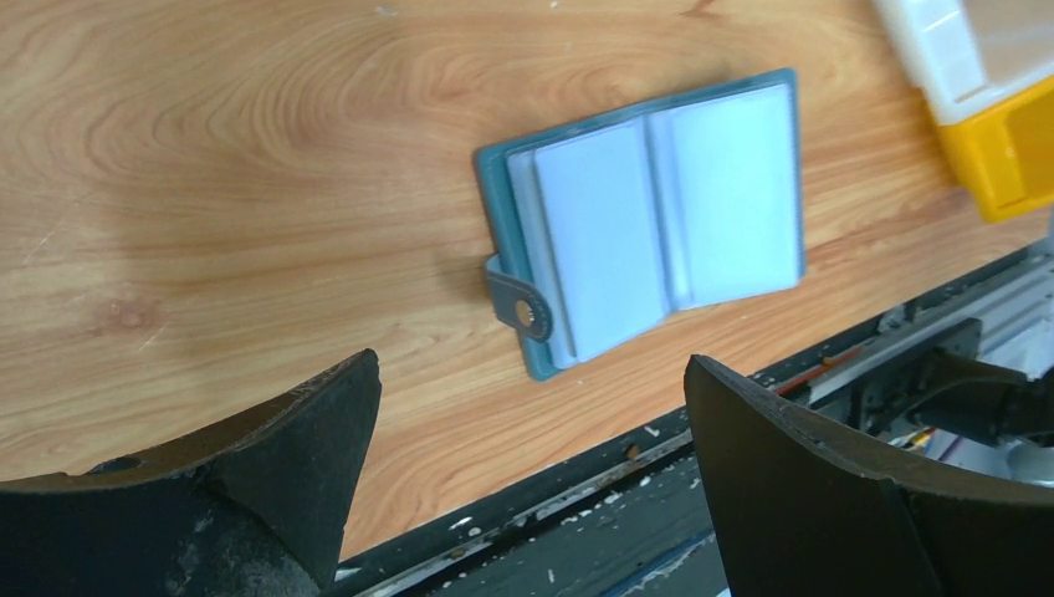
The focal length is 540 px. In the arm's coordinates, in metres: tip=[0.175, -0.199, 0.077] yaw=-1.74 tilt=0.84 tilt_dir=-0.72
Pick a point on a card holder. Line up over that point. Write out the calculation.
Card holder: pixel (641, 198)
Spot straight below the gripper: (436, 313)
Gap right in the image ~ 0.093 m
Gap up in the image ~ 0.045 m
Image right, in the arm's axes = (cos(yaw), sin(yaw)) = (cos(-1.74), sin(-1.74)) = (-0.168, -0.986)
Image up, in the arm's axes = (-sin(yaw), cos(yaw)) = (0.986, -0.168)
Move = gap right * image right + gap up * image up = 0.093 * (-0.168, -0.986) + 0.045 * (0.986, -0.168) = (0.029, -0.099) m
Target = tip + move = (0.175, -0.199) + (0.029, -0.099) = (0.204, -0.298) m
Length of the move = sqrt(0.029**2 + (-0.099)**2) = 0.103 m
Lined up to begin with (within 0.02 m)? 0.103 >= 0.02, so no
